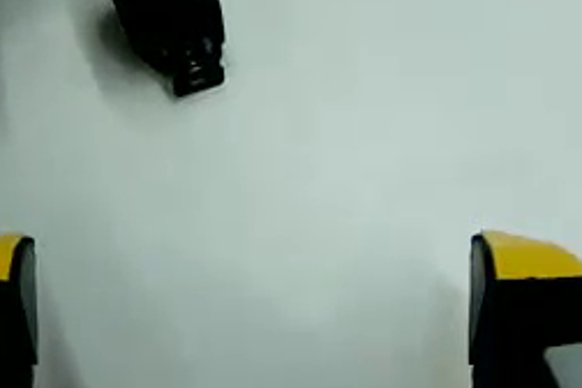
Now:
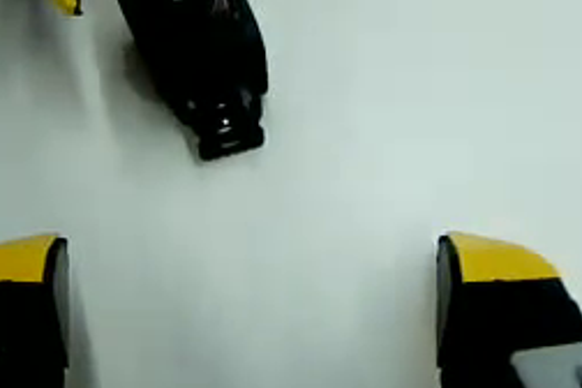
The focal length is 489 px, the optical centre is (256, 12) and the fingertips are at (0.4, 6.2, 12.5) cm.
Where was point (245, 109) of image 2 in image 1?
[207, 53]
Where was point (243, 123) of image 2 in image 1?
[207, 64]
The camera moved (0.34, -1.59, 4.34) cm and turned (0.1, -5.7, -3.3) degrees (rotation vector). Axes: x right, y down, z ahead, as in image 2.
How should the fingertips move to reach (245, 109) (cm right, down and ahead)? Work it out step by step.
Match in image 1: (207, 53)
Lens distortion: small
Corrected for the turn = (207, 53) rotated by (-0.1, 5.7, 3.3) degrees = (253, 52)
Disparity in y = 52 - 109 = -57 px
Pixels from centre = 52 - 12 = 40 px
Depth = (focal length * move down - pixels from centre * move ahead) / disparity = (489 * (-1.59) - 40 * 4.34) / (-57) = (-777.51 - 173.6) / (-57) = -951.11 / (-57) = 16.7 cm
Right of the camera = (x - centre x) * depth / focal length = (245 - 256) * 16.7 / 489 = -0.4 cm
Down from the camera = (y - centre y) * depth / focal length = (109 - 12) * 16.7 / 489 = 3.3 cm
From the fingertips = (right, down, depth) - fingertips = (-0.4, 3.3, 16.7) - (0.4, 6.2, 12.5) = (-0.8, -2.9, 4.2) cm
Would the fingertips close on that exact spot? no
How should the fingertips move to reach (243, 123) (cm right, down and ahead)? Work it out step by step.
Match in image 1: (207, 64)
Lens distortion: small
Corrected for the turn = (207, 64) rotated by (-0.1, 5.7, 3.3) degrees = (253, 63)
Disparity in y = 63 - 123 = -60 px
Pixels from centre = 63 - 12 = 51 px
Depth = (focal length * move down - pixels from centre * move ahead) / disparity = (489 * (-1.59) - 51 * 4.34) / (-60) = (-777.51 - 221.34) / (-60) = -998.85 / (-60) = 16.6 cm
Right of the camera = (x - centre x) * depth / focal length = (243 - 256) * 16.6 / 489 = -0.4 cm
Down from the camera = (y - centre y) * depth / focal length = (123 - 12) * 16.6 / 489 = 3.8 cm
From the fingertips = (right, down, depth) - fingertips = (-0.4, 3.8, 16.6) - (0.4, 6.2, 12.5) = (-0.8, -2.4, 4.1) cm
Would the fingertips close on that exact spot? no
